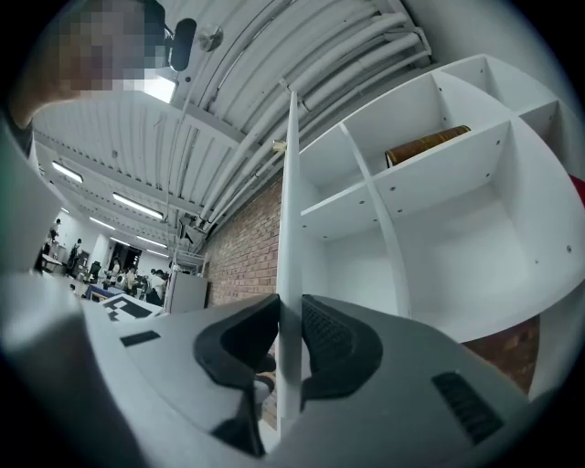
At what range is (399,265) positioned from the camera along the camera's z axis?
0.188m

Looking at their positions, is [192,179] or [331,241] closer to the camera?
[331,241]

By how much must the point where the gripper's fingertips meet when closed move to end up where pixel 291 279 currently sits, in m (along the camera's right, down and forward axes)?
(0.006, -0.012, 0.003)

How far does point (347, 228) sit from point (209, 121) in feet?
5.176

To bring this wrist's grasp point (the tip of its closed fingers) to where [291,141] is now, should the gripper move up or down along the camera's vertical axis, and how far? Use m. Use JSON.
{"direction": "up", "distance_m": 0.172}

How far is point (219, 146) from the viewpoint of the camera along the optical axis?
144.9cm

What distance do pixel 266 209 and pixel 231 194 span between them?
709mm

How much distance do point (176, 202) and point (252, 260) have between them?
2.330 m

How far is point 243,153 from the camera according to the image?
1151mm

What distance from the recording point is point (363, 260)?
17.40 inches

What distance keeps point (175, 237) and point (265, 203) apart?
15.943 ft

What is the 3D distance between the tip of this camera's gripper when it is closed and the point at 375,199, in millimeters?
244

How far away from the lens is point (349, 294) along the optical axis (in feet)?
1.425

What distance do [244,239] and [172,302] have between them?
1.433 meters

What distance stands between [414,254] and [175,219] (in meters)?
4.374

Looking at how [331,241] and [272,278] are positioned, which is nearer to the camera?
[331,241]

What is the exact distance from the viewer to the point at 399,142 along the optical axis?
1.405 feet

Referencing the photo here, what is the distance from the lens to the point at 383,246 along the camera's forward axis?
407 millimetres

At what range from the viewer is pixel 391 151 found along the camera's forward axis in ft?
0.789

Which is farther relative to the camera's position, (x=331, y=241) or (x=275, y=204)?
(x=275, y=204)

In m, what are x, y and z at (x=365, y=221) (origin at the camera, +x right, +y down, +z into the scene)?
(0.238, -0.026, 0.419)

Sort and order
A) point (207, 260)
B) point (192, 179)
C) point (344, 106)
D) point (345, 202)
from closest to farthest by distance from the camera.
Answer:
point (345, 202) < point (344, 106) < point (192, 179) < point (207, 260)

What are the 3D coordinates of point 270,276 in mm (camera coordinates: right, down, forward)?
(-151, 321, 909)

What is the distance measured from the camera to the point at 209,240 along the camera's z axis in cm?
293.8

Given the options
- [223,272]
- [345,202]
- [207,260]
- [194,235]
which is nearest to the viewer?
[345,202]

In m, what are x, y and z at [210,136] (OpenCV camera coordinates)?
(-0.965, -1.103, 1.316)

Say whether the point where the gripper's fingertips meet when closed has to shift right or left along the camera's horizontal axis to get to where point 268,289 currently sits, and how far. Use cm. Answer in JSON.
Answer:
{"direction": "left", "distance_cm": 15.3}
